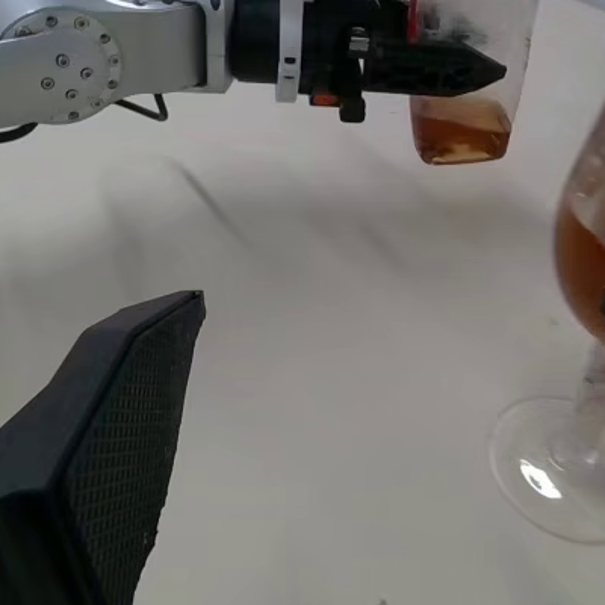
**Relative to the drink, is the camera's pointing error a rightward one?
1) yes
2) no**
2) no

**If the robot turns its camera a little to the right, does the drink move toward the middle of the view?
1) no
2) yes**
2) yes

